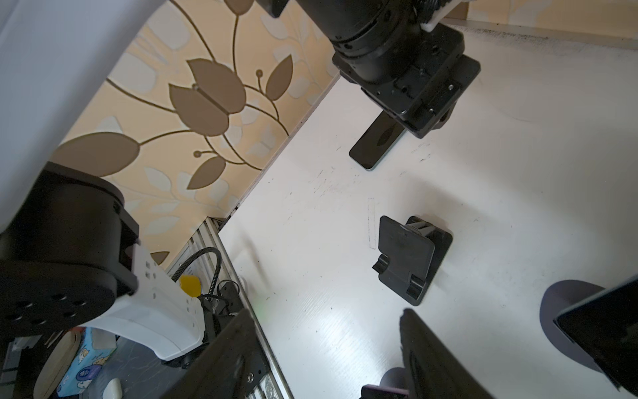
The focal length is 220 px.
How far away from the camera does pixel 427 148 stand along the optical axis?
1.319 ft

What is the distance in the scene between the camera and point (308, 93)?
2.022 feet

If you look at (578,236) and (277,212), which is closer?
(578,236)

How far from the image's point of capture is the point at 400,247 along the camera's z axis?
0.277m

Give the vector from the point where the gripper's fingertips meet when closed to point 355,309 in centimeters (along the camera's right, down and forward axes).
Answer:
(5.2, 12.4, 27.2)

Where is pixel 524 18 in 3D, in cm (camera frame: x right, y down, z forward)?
(36.5, -29.9, 40.5)

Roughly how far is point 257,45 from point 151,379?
757mm

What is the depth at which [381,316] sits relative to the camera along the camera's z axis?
34.6 centimetres

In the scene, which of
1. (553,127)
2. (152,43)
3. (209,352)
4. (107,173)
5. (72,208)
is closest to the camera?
(209,352)

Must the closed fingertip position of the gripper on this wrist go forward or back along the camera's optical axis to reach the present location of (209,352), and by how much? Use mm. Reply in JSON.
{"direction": "back", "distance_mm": 24}

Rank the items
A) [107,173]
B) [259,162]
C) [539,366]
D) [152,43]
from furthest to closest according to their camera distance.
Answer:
[259,162] > [107,173] > [152,43] > [539,366]

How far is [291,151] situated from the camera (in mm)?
571

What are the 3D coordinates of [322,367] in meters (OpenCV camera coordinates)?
(-0.002, 0.261, 0.361)

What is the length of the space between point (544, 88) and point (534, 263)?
0.831ft

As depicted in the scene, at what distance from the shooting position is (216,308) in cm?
48.3

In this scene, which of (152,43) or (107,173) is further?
(107,173)

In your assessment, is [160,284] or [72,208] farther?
[160,284]

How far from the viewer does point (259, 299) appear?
465mm

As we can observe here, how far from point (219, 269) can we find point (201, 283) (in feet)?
0.276

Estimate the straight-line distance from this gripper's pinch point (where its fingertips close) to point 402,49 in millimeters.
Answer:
196

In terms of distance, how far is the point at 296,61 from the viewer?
552 millimetres

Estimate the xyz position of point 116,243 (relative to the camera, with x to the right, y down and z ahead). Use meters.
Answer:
(-0.174, 0.038, 0.186)

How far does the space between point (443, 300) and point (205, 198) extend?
586 millimetres

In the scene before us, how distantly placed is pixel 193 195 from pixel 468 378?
0.646 m

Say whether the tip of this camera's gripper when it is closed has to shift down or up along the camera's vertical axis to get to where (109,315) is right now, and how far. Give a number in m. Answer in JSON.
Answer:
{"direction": "down", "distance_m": 0.065}

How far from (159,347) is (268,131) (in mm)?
475

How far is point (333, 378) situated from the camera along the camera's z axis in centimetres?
34.8
